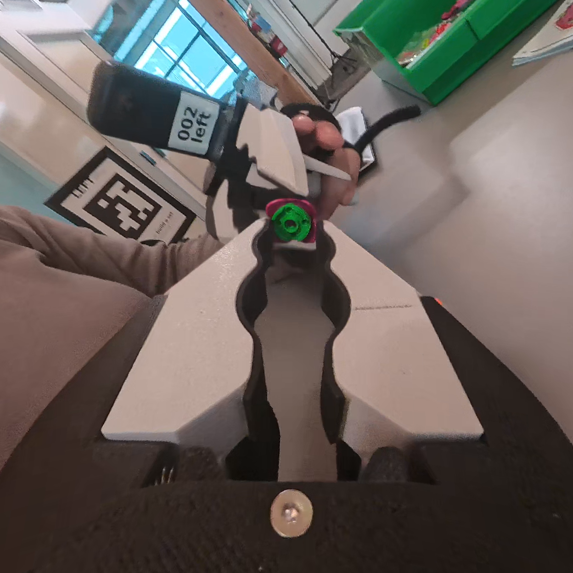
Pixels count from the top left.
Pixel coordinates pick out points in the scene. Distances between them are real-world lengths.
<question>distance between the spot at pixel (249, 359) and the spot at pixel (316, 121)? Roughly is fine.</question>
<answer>19 centimetres</answer>
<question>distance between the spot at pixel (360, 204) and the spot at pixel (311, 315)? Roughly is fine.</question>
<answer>12 centimetres</answer>
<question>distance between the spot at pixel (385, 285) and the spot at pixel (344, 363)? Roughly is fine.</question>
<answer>3 centimetres</answer>
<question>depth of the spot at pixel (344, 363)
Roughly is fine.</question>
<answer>8 centimetres</answer>
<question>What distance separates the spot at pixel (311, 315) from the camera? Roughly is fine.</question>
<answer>28 centimetres</answer>
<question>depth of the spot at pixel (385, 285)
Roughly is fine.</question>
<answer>10 centimetres</answer>
